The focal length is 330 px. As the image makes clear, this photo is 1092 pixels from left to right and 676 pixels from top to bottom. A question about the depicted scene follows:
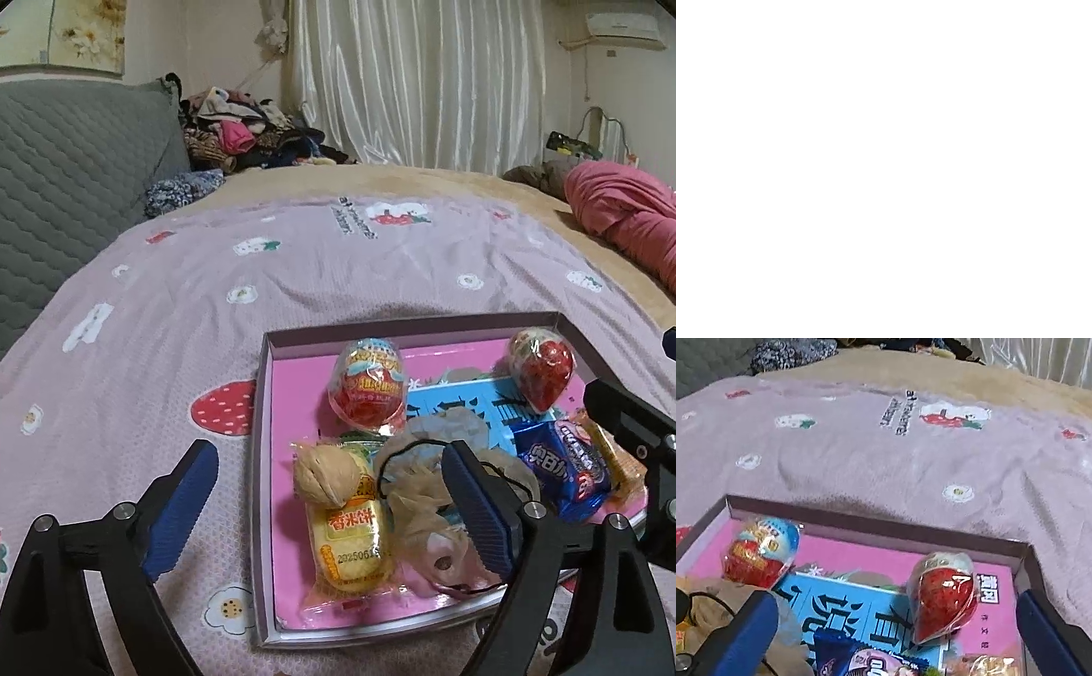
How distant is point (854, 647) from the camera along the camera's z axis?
169 millimetres

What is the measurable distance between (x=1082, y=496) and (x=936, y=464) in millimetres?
211

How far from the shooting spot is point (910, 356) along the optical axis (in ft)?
4.242

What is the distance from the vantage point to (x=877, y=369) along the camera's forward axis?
1.009 meters

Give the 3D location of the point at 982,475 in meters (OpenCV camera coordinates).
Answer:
(0.129, -0.042, 0.410)

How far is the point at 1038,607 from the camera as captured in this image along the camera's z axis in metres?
0.097

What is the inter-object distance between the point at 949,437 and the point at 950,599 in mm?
354

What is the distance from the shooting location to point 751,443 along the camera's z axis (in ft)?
1.485

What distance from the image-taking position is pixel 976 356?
80.46 inches

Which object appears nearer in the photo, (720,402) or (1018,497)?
(1018,497)

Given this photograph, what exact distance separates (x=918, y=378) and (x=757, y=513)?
0.767 m

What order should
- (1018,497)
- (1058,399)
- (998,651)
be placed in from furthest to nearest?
(1058,399), (1018,497), (998,651)

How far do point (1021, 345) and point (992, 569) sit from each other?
90.11 inches

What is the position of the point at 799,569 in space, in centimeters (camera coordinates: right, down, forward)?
(-7.4, 5.4, 27.5)

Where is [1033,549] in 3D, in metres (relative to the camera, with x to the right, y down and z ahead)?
(0.131, 0.038, 0.265)

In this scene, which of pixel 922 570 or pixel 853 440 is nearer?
pixel 922 570

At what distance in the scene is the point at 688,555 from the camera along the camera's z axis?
25.8cm

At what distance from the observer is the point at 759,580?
230 mm

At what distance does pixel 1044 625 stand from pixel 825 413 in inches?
21.59

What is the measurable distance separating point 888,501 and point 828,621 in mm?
155

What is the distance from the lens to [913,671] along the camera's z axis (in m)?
0.165

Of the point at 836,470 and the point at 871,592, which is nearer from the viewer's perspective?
the point at 871,592

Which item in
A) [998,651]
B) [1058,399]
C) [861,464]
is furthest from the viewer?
[1058,399]
